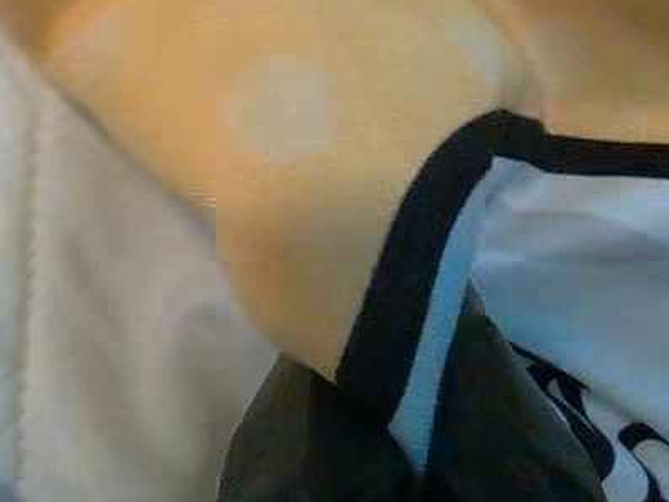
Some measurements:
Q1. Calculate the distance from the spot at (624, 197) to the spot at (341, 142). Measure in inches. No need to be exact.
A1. My estimate is 2 in.

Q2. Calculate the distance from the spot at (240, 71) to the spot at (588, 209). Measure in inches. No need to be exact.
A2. My estimate is 2 in.

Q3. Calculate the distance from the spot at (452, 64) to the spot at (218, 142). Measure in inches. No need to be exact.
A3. My estimate is 1 in.

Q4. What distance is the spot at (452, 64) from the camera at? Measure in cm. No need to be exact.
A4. It's 7 cm away.

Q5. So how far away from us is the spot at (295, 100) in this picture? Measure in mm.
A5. Looks like 62 mm.

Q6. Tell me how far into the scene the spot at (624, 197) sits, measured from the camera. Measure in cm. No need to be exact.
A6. 9 cm or so.

